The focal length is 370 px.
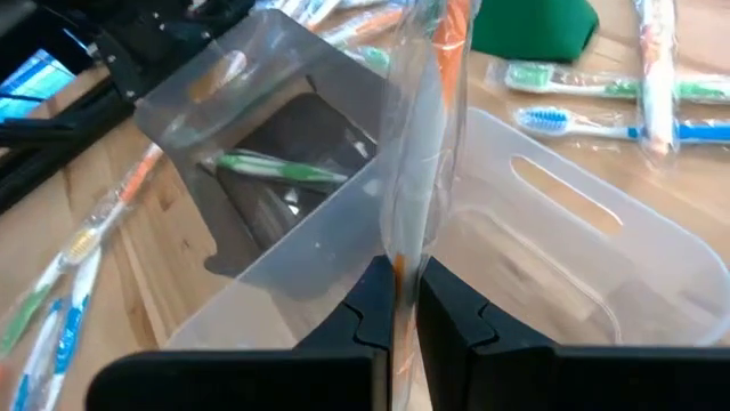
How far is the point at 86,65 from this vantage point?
535 millimetres

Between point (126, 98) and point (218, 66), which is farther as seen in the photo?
point (126, 98)

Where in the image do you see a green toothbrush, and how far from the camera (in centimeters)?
[280, 170], 29.3 centimeters

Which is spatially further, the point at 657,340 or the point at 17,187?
the point at 17,187

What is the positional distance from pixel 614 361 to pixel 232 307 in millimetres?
173

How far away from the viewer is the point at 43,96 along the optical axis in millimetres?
526

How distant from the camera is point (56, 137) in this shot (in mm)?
401

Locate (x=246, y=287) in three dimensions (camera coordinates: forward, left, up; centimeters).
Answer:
(17.7, 6.0, -3.9)

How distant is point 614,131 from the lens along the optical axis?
22.6cm

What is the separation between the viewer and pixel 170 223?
0.319 m

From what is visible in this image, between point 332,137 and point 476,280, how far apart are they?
0.161 metres

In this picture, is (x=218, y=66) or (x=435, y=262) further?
(x=218, y=66)

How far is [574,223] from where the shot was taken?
214 mm

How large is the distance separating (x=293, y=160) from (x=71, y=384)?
0.757ft

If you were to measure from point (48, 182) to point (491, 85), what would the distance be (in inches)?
18.93

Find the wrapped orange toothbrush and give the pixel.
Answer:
[399, 257]

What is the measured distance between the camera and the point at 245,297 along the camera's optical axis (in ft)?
0.589

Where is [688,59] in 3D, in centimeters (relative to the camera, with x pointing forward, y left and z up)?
(24.0, -20.6, 9.5)

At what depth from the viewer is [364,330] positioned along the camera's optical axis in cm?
6.2
